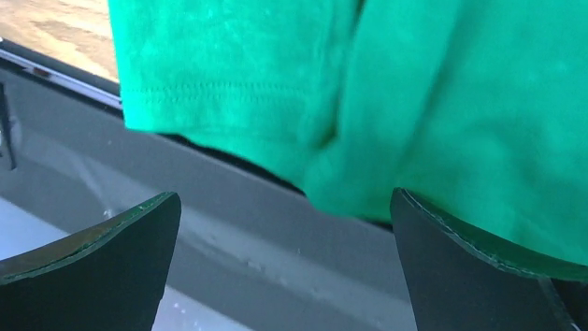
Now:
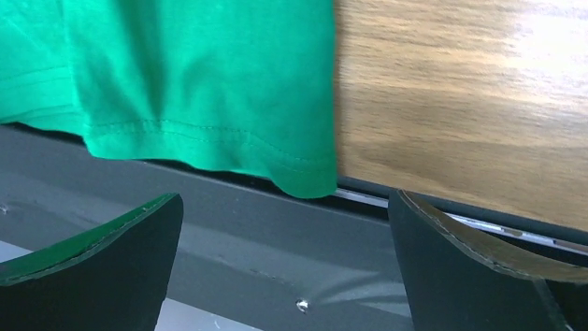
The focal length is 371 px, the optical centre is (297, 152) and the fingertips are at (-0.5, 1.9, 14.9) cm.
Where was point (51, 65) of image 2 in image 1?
[261, 82]
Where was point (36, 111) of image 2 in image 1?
[214, 127]
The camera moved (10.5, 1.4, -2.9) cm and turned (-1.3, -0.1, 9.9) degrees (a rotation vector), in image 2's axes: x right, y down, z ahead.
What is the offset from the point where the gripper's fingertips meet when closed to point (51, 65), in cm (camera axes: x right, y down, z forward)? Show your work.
Match in image 1: (261, 82)
Lens distortion: small
Corrected for the turn = (261, 82) rotated by (1.3, 0.1, -9.9) degrees = (249, 81)
Shift in x = 249 - 51 = 198 px
Pixels from centre = 249 - 297 = -48 px
Depth = (focal length * move right - pixels from centre * move ahead) / shift = (371 * 10.5 - (-48) * (-2.9)) / 198 = (3895.5 - 139.2) / 198 = 3756.3 / 198 = 19.0 cm
Right of the camera ~ -12.8 cm
Down from the camera ~ -4.5 cm
Offset = (right, down, depth) - fingertips = (-12.8, -4.5, 19.0) - (-0.5, 1.9, 14.9) = (-12.3, -6.4, 4.1) cm
Would closing now pinch that exact spot? no
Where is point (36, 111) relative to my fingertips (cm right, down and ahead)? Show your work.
Match in image 1: (214, 127)
Lens distortion: small
Corrected for the turn = (214, 127) rotated by (1.3, 0.1, -9.9) degrees = (211, 133)
Shift in x = 211 - 36 = 175 px
Pixels from centre = 211 - 297 = -86 px
Depth = (focal length * move right - pixels from centre * move ahead) / shift = (371 * 10.5 - (-86) * (-2.9)) / 175 = (3895.5 - 249.4) / 175 = 3646.1 / 175 = 20.8 cm
Right of the camera ~ -14.8 cm
Down from the camera ~ -2.3 cm
Offset = (right, down, depth) - fingertips = (-14.8, -2.3, 20.8) - (-0.5, 1.9, 14.9) = (-14.3, -4.2, 5.9) cm
Would closing now pinch that exact spot? no
